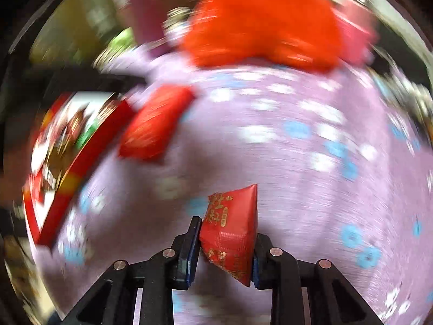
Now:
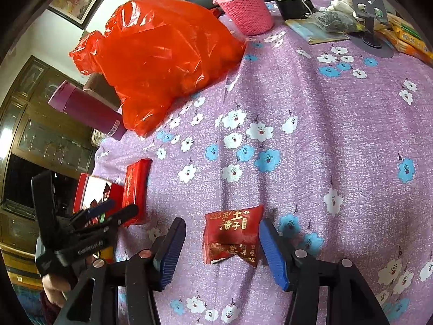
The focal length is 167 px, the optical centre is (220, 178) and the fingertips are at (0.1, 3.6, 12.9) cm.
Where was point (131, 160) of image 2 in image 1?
[169, 82]
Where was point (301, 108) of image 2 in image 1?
[381, 149]
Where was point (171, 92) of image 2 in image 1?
[260, 47]
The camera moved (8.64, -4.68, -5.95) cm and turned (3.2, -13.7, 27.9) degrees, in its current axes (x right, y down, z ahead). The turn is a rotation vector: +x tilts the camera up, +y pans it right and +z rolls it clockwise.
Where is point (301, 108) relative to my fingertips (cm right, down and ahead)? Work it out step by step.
Same point in image 1: (381, 149)
Lens distortion: too large to triangulate
Depth ≈ 13.8 cm
Right of the camera ≈ 7.9 cm
Down from the camera ≈ -6.8 cm
Offset = (right, down, depth) − fingertips = (7.9, -6.8, 13.8) − (0.1, 3.6, 12.9) = (7.8, -10.4, 0.9) cm
Between the fingers? no
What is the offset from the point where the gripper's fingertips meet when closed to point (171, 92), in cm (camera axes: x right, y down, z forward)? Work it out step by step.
Same point in image 1: (260, 47)
Lens distortion: large, but it has little effect on this depth
Corrected for the turn = (260, 47) rotated by (-3.2, 13.7, -27.9) degrees = (235, 44)
Parallax in x = 235 − 171 = 64 px
Pixels from centre = 235 − 220 = 15 px
Depth = (focal length × move right − pixels from centre × move ahead) ÷ parallax = (167 × 8.64 − 15 × (-5.95)) ÷ 64 = (1442.88 − (-89.25)) ÷ 64 = 1532.13 ÷ 64 = 23.9 cm
Right of the camera ≈ -8.0 cm
Down from the camera ≈ -14.0 cm
Offset = (right, down, depth) − fingertips = (-8.0, -14.0, 23.9) − (0.1, 3.6, 12.9) = (-8.1, -17.6, 11.0) cm
Between the fingers? no
